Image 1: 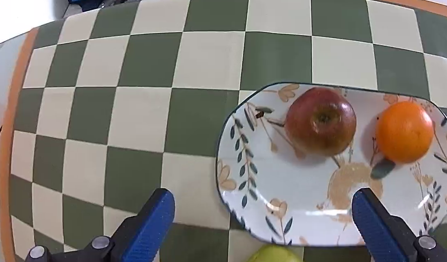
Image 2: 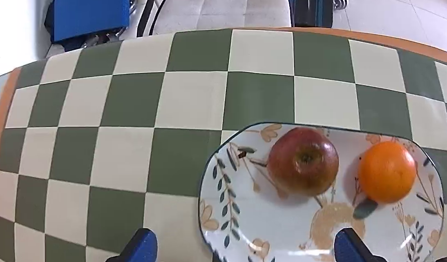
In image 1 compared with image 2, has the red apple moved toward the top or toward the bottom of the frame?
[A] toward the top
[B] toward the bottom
A
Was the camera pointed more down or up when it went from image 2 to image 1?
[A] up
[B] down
B
